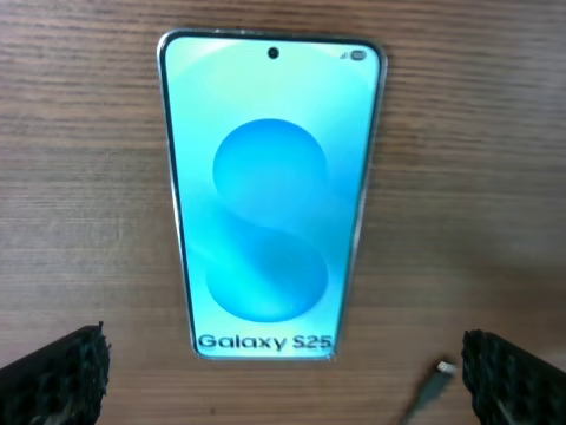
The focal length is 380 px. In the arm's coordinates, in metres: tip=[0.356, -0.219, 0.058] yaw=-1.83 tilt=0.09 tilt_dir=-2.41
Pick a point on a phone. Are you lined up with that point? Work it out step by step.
Phone: at (272, 95)
Where the gripper would land: (279, 224)
Error right in the image ~ -0.002 m
Error up in the image ~ 0.049 m
Image right, in the arm's axes = (cos(yaw), sin(yaw)) = (cos(-1.83), sin(-1.83)) = (-0.256, -0.967)
Image up, in the arm's axes = (-sin(yaw), cos(yaw)) = (0.967, -0.256)
Move = error right * image right + error up * image up = -0.002 * (-0.256, -0.967) + 0.049 * (0.967, -0.256) = (0.048, -0.011) m
Target = tip + move = (0.356, -0.219) + (0.048, -0.011) = (0.404, -0.230) m
Length of the move = sqrt(0.048**2 + (-0.011)**2) = 0.049 m
Lined up (within 0.02 m)? 0.049 >= 0.02, so no
